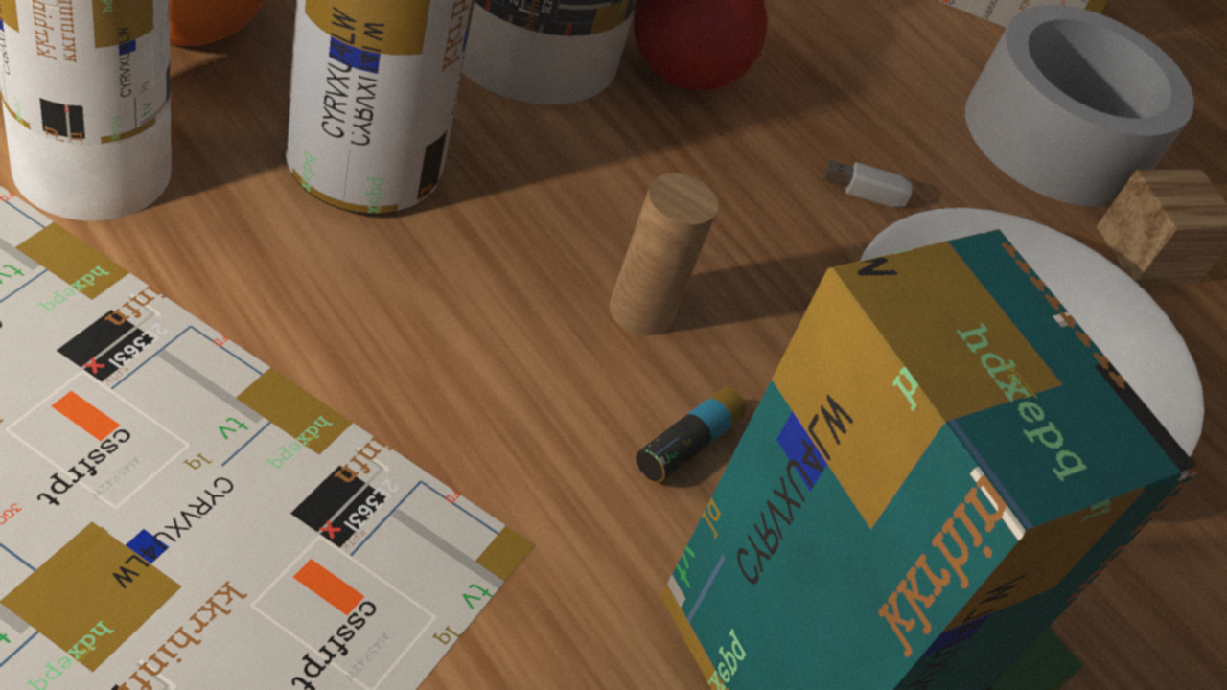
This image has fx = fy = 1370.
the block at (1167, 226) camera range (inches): 24.8
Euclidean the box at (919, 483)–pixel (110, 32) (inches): 12.3
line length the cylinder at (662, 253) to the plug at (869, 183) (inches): 6.3
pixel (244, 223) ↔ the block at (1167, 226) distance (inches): 16.2
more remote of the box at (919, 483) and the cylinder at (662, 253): cylinder
